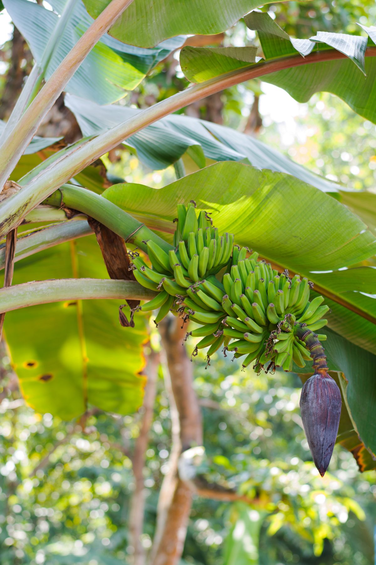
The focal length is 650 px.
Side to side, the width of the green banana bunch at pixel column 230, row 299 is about 1.0 ft.
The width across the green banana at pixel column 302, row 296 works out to 0.1 ft.
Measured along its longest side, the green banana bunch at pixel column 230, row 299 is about 1.7 ft.
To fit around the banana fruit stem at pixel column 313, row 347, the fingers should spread 0.1 ft.
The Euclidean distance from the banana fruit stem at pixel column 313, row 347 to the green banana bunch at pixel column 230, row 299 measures 0.8 ft.
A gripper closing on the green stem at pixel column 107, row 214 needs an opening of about 0.2 ft.
